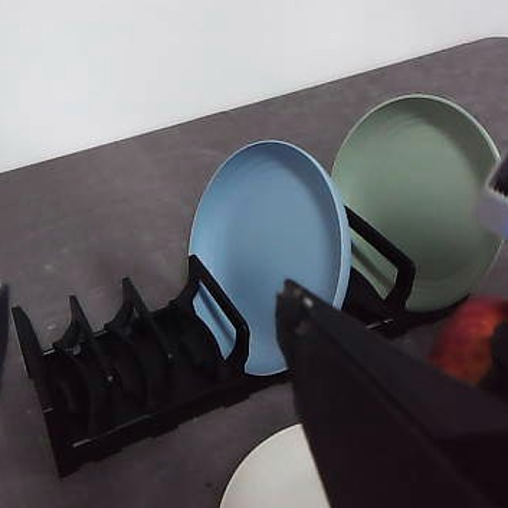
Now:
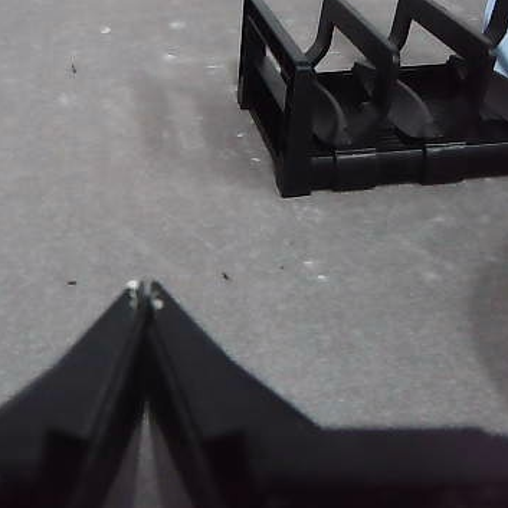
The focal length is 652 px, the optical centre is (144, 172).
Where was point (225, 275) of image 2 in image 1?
out of view
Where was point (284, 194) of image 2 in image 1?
[61, 475]
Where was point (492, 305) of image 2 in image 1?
out of view
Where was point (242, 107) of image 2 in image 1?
[29, 377]
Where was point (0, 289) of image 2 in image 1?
out of view
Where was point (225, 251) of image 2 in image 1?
out of view
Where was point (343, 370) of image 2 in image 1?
out of view
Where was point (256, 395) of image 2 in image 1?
on the gripper
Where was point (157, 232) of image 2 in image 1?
out of view
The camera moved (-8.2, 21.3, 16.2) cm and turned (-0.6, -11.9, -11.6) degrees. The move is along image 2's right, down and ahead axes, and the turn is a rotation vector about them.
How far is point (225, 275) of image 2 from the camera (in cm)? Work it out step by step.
Match in image 1: out of view, so can't triangulate
Depth ~ 31.1 cm
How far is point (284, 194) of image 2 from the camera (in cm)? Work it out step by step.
Match in image 1: (61, 475)
Lens distortion: small
Corrected for the turn = (61, 475) rotated by (0.6, 11.9, 11.6) degrees = (139, 454)
Shift in y = 454 - 194 = 260 px
Pixels from centre = 454 - 172 = 282 px
Depth = (focal length * move down - pixels from centre * move ahead) / shift = (652 * 21.3 - 282 * 16.2) / 260 = (13887.6 - 4568.4) / 260 = 9319.2 / 260 = 35.8 cm
